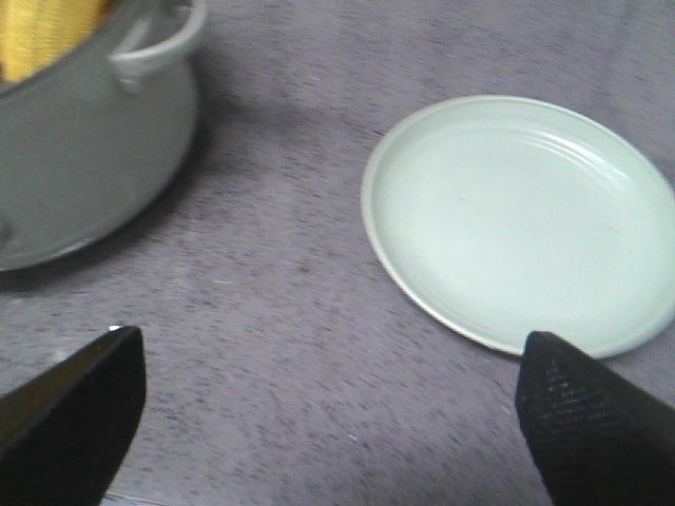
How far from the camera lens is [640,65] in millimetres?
447

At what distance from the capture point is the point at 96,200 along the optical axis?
0.298 metres

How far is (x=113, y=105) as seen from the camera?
275mm

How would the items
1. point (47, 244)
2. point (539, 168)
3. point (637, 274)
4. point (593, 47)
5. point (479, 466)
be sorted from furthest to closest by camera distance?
point (593, 47)
point (539, 168)
point (637, 274)
point (47, 244)
point (479, 466)

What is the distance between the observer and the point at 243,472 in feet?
0.893

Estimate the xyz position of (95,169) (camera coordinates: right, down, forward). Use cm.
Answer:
(-13.5, -3.7, 28.6)

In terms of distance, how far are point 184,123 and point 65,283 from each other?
12.6 cm

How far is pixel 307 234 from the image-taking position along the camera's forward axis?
1.159 ft

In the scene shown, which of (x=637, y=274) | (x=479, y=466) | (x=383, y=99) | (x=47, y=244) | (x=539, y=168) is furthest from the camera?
(x=383, y=99)

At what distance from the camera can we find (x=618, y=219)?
344 millimetres

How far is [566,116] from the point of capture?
37.5cm

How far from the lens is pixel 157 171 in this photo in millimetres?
328

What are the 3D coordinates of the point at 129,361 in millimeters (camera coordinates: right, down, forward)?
(-44, 26, 108)

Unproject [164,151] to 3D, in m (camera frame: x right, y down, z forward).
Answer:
(-0.112, -0.054, 0.328)

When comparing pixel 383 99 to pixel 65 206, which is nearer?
pixel 65 206

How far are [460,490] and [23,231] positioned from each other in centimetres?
26.7

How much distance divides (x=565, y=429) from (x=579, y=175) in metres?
0.301

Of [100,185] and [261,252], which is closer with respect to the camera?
[100,185]

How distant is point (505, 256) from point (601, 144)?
0.111 metres

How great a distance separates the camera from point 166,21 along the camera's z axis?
0.969 ft

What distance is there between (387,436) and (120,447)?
0.200 m

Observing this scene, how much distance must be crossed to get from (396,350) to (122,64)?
21.5 centimetres
